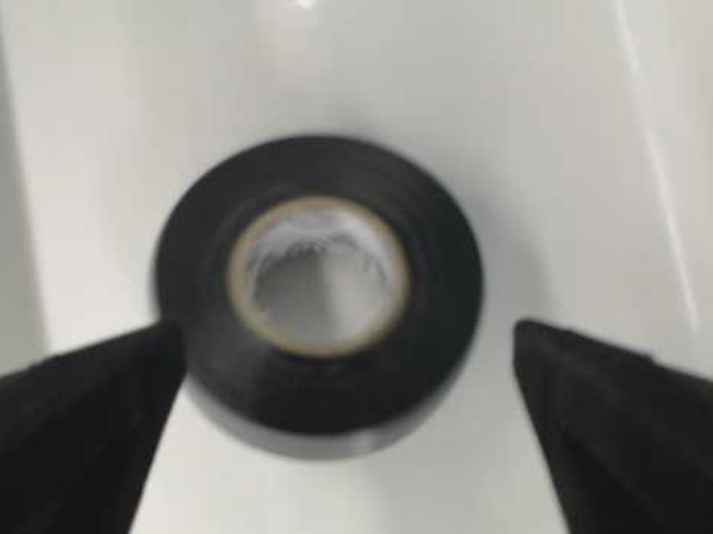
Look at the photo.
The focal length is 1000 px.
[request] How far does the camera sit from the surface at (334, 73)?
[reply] 25.4 cm from the camera.
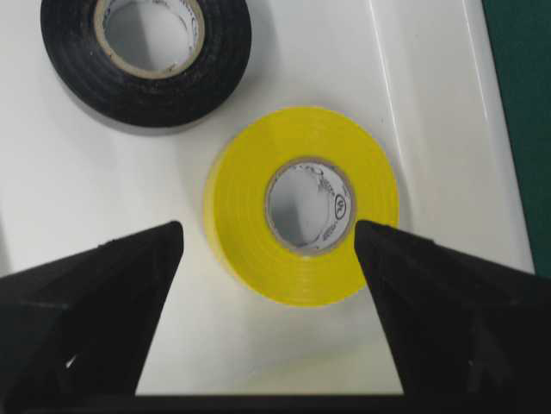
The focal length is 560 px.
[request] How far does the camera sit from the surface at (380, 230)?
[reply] 13.8 cm from the camera.
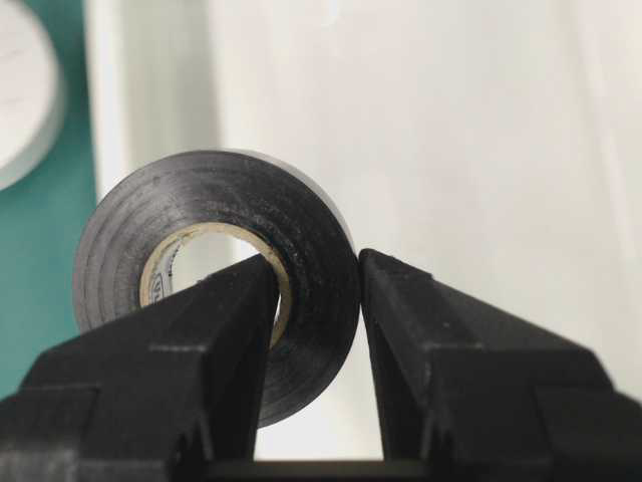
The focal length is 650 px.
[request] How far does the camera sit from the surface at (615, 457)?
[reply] 7.6 cm from the camera.
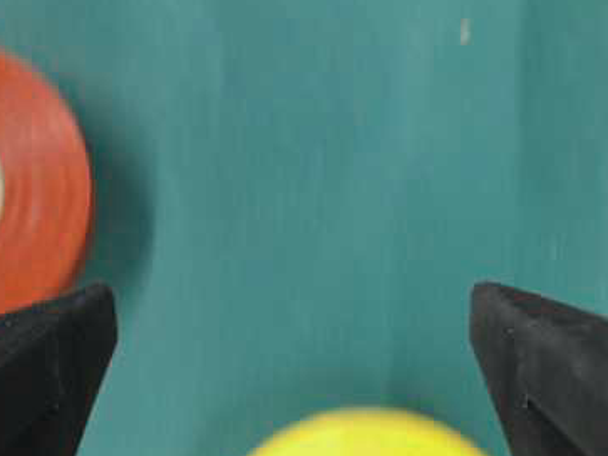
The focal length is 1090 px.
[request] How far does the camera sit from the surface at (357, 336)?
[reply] 25.6 cm from the camera.
